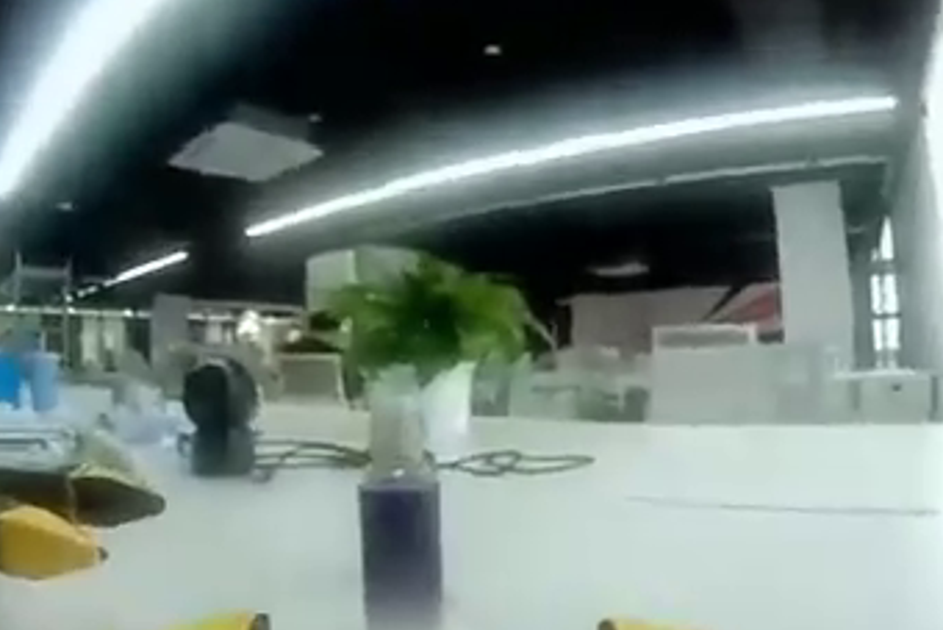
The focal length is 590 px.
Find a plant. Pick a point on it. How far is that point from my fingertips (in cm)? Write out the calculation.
Where the fingertips would meet: pixel (507, 584), depth ≈ 12.8 cm
Plant: pixel (439, 317), depth ≈ 95.0 cm
Ahead = object depth - fingertip depth = 95.0 - 12.8 = 82.2 cm
Right of the fingertips ≈ -4.1 cm
Down from the fingertips ≈ -9.9 cm
Total distance = √(ahead² + right² + down²) = √(82.2² + (-4.1)² + (-9.9)²) = 82.9 cm
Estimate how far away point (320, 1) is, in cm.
257.0
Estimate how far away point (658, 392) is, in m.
1.44
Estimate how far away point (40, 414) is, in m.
1.11
